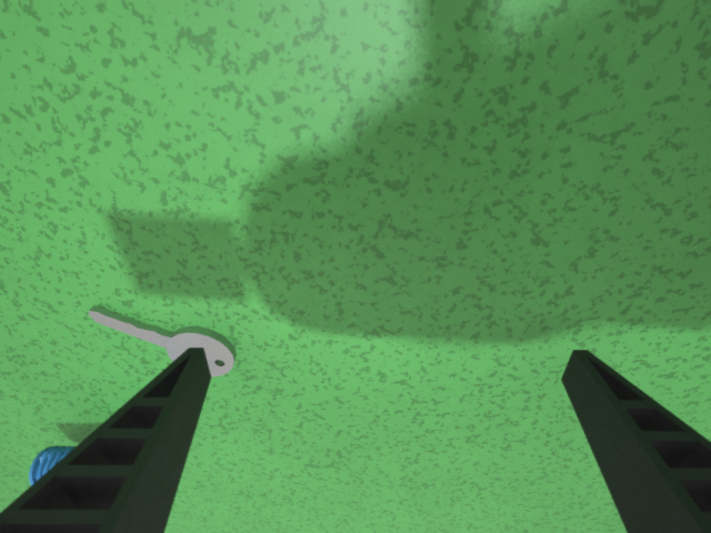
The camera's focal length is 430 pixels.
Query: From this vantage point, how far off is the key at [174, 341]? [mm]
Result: 163 mm
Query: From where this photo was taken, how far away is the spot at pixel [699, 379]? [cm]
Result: 15.7 cm
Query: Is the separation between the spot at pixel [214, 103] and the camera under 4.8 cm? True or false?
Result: false
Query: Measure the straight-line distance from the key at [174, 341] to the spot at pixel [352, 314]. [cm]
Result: 7.0 cm
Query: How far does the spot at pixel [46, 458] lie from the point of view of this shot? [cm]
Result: 20.0 cm
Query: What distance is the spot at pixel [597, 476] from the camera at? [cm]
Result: 20.8 cm
